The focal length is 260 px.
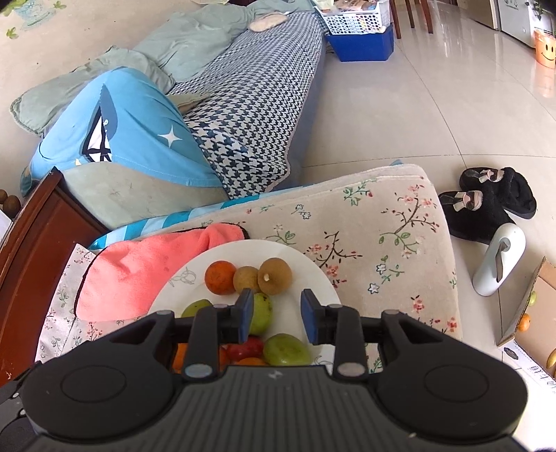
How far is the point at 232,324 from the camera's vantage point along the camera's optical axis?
0.300 ft

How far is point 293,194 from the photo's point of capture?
301 mm

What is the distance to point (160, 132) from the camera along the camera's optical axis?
28.9 centimetres

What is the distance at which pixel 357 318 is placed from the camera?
0.09 meters

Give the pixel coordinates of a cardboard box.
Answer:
(532, 313)

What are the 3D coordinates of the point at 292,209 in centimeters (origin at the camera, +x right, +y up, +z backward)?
(2.0, 2.8, -28.7)

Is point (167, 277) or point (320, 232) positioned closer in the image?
point (320, 232)

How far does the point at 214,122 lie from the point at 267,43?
0.66 metres

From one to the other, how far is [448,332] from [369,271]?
8.7 cm

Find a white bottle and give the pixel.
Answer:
[499,259]

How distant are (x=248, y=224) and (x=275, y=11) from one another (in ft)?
5.29

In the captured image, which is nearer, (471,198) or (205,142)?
(205,142)

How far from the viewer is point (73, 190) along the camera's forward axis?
1.334 feet

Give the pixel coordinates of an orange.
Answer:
[221, 277]

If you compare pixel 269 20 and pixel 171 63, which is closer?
pixel 171 63

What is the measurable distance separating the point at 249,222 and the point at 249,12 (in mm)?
1688

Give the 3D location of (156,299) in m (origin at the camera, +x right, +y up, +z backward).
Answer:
(-0.131, -0.073, -0.261)

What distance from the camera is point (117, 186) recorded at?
1.215 ft

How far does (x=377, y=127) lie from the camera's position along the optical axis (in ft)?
2.74

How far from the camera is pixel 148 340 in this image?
67 mm

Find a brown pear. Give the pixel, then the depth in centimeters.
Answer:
(275, 276), 20.6 centimeters
